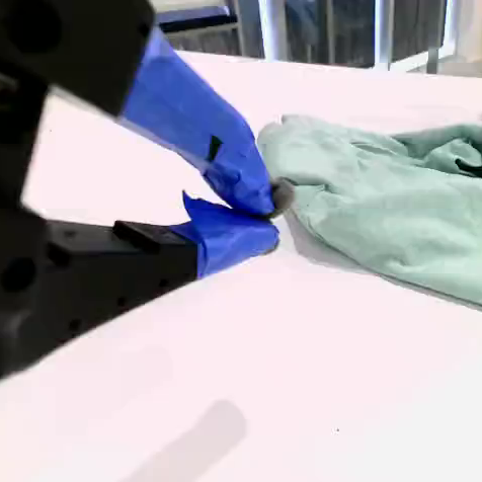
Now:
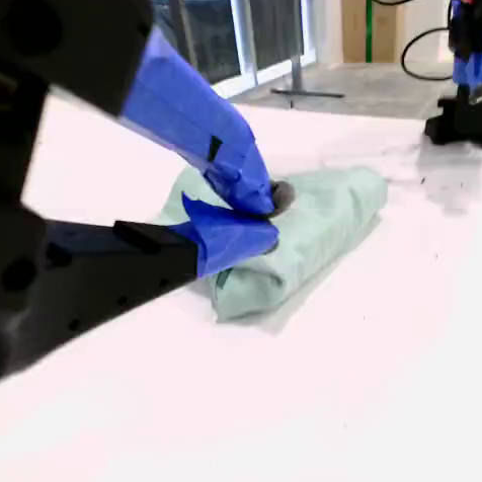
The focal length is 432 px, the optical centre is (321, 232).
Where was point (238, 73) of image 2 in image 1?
[372, 64]
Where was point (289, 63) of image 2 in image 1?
[425, 55]
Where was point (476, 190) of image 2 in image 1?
out of view
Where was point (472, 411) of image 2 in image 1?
out of view
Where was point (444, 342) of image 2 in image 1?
out of view
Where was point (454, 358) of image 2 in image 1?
out of view
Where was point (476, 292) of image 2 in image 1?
out of view
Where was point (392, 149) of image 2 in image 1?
out of view
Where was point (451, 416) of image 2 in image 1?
out of view
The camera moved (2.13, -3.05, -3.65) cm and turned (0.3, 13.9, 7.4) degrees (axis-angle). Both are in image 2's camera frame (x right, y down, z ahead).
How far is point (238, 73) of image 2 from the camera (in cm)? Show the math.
In image 1: (372, 64)
Lens distortion: too large to triangulate
Depth by eye ≈ 341.5 cm
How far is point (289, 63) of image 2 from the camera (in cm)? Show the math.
In image 1: (425, 55)
Lens distortion: too large to triangulate
Depth by eye ≈ 378.2 cm
